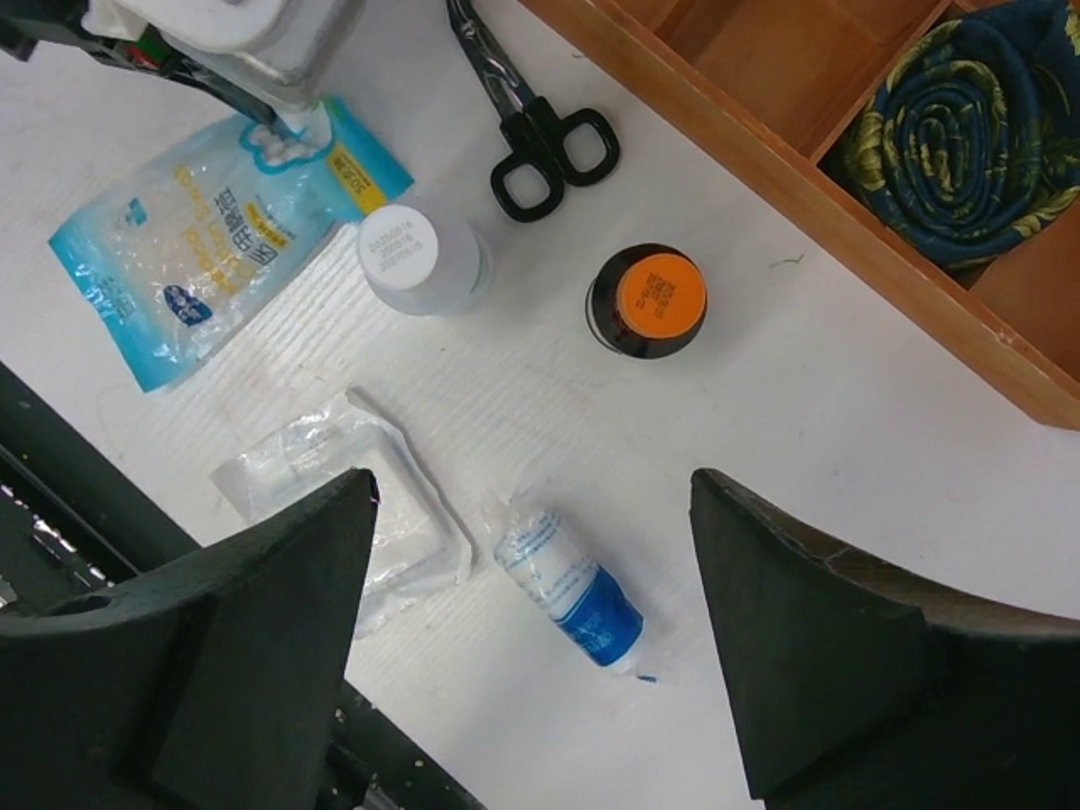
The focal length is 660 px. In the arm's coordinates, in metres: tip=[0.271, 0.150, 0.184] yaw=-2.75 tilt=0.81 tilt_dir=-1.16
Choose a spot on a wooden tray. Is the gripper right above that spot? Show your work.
Wooden tray: pixel (763, 80)
Spot straight below the gripper: (544, 413)
Gap right in the image ≈ 0.102 m
Gap up in the image ≈ 0.156 m
Image right, in the arm's axes = (cos(yaw), sin(yaw)) = (cos(-2.75), sin(-2.75)) = (-0.924, -0.382)
Image up, in the arm's axes = (-sin(yaw), cos(yaw)) = (0.382, -0.924)
Move = gap right × image right + gap up × image up = 0.102 × (-0.924, -0.382) + 0.156 × (0.382, -0.924) = (-0.035, -0.183) m
New position = tip + move = (0.271, 0.150) + (-0.035, -0.183) = (0.236, -0.033) m
Length of the move = √((-0.035)² + (-0.183)²) = 0.186 m
Lined up (within 0.02 m)? 0.186 ≥ 0.02, so no
